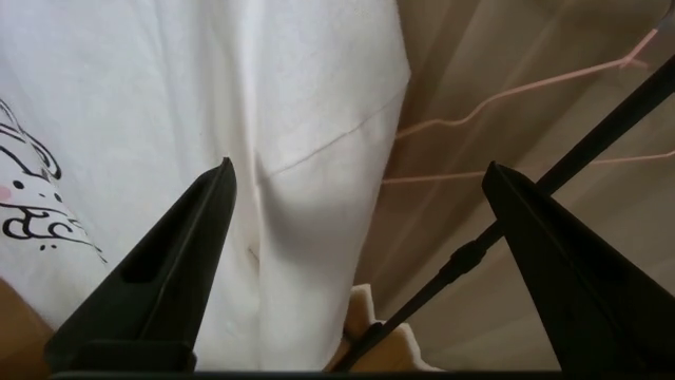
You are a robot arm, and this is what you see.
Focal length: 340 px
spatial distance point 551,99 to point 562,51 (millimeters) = 69
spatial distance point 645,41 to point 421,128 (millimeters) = 339
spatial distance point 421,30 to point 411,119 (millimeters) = 162
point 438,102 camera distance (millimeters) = 623
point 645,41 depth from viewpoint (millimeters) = 405
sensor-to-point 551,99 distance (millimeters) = 518
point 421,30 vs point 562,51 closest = point 562,51
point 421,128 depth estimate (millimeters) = 672
